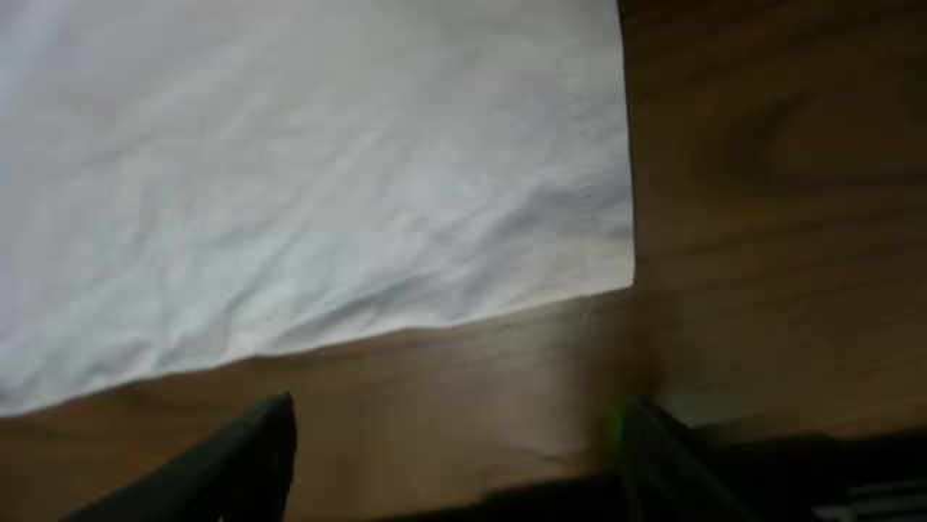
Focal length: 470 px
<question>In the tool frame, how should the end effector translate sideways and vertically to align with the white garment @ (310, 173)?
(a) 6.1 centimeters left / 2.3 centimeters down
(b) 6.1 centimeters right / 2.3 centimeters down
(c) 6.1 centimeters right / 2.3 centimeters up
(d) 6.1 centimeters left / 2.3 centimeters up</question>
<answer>d</answer>
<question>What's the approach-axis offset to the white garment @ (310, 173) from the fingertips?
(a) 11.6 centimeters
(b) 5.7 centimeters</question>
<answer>a</answer>
